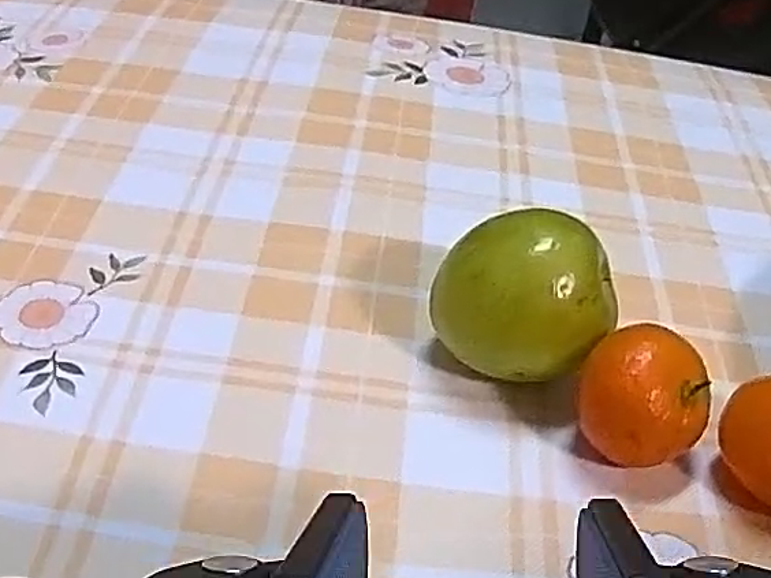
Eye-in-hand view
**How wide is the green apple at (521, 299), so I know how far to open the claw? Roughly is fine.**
Around 2 inches

